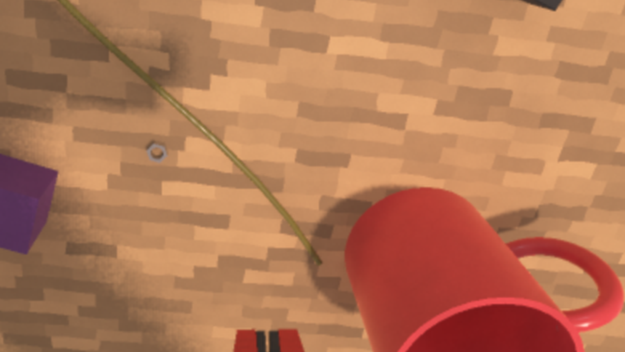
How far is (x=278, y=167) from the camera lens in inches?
11.86

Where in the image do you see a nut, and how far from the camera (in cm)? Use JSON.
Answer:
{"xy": [157, 157], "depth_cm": 28.7}

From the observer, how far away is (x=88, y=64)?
0.867ft

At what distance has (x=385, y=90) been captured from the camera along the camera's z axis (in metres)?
0.291

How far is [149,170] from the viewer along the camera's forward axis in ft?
0.958

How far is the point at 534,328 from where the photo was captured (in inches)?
11.16

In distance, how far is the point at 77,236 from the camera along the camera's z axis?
30.3cm

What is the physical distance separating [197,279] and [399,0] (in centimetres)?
18.9

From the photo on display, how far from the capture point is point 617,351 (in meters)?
0.389

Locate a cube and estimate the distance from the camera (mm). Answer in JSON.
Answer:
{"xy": [8, 204], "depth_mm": 254}

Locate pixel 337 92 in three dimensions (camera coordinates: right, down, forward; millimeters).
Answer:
(12, -43, 288)

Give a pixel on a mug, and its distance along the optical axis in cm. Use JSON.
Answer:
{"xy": [473, 351], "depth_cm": 30.9}

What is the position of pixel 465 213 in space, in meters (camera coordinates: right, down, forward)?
(0.077, 0.019, 0.297)

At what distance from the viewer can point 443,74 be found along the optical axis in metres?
0.291
